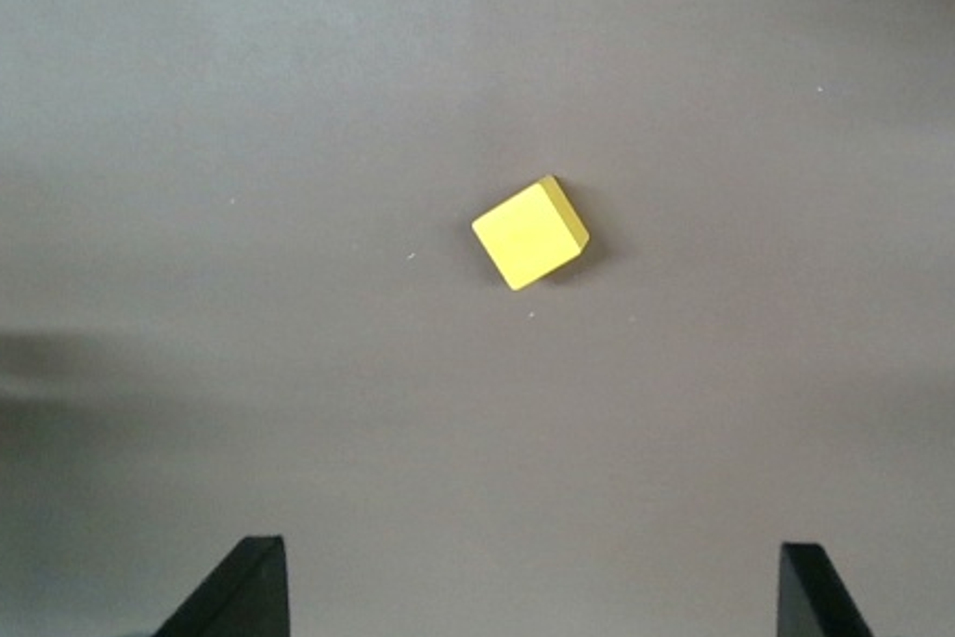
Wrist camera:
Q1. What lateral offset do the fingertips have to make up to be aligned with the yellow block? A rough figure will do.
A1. Best guess: 24 millimetres to the left.

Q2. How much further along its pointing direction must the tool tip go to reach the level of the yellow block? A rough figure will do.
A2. 338 millimetres more.

